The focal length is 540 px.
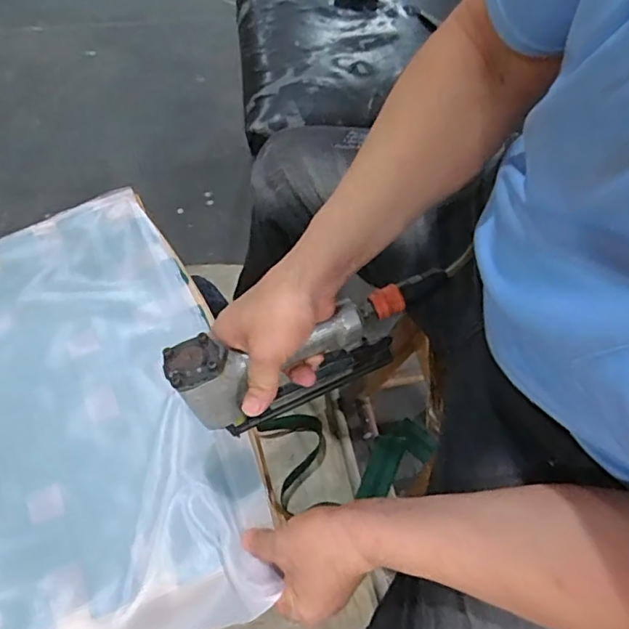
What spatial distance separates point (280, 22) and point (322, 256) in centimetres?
65.1

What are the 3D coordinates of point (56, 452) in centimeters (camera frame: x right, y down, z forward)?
(-26.7, 14.2, 55.8)

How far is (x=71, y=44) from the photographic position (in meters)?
1.584

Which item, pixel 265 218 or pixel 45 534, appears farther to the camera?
pixel 265 218

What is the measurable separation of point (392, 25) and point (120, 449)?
764mm

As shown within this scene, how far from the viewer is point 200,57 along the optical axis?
1.523 meters

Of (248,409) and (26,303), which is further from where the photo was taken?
(26,303)

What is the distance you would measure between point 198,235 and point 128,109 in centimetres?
45.7

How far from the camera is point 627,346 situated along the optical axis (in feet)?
0.827

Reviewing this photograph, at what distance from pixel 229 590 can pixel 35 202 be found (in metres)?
1.082

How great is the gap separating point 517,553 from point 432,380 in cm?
23.5

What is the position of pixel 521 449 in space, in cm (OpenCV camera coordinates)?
(16.8, 11.0, 43.7)

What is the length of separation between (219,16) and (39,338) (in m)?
1.404

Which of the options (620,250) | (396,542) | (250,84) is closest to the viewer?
(620,250)

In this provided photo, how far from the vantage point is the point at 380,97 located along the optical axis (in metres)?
0.824

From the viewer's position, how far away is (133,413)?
57.6 cm

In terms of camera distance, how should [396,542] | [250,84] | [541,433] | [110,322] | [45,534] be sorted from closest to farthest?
[396,542]
[541,433]
[45,534]
[110,322]
[250,84]

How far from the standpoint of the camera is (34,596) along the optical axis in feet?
1.595

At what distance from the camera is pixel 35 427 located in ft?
1.873

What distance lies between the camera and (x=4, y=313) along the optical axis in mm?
633

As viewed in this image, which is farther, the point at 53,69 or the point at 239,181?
the point at 53,69

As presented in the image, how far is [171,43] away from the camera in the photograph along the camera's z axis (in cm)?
157.2

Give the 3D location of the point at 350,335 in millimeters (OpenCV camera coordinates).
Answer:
(32, 19, 482)
